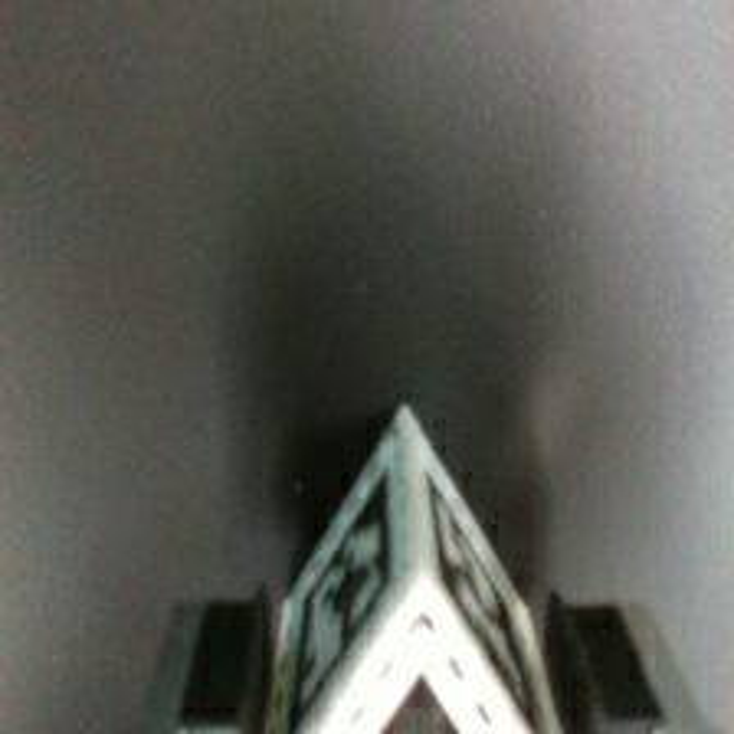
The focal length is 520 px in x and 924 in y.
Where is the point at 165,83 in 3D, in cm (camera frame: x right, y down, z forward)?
(-3.1, -2.3, 7.8)

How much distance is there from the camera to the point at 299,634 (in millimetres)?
75

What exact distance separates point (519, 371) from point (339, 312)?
3.0 cm

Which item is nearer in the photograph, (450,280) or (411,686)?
(411,686)

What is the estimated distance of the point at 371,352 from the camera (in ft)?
0.277

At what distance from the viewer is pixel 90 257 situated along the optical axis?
0.082 meters

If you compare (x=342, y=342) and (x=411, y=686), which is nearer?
(x=411, y=686)

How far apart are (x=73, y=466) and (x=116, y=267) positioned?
0.022 m

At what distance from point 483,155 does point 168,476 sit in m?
0.060

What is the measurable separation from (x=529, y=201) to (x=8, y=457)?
0.089m

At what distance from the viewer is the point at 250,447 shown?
87 mm

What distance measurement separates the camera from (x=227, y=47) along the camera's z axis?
0.253ft

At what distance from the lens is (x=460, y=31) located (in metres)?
0.077

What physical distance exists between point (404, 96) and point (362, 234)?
0.044 ft

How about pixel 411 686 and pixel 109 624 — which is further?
pixel 109 624

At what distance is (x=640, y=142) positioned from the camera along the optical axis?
7.9cm

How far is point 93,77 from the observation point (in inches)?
3.06

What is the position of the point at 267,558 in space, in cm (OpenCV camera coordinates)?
(-1.8, 1.9, 9.0)

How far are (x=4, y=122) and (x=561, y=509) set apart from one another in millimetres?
95

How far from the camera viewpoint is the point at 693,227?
81mm

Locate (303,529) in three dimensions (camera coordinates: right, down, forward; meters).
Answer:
(-0.012, 0.016, 0.089)
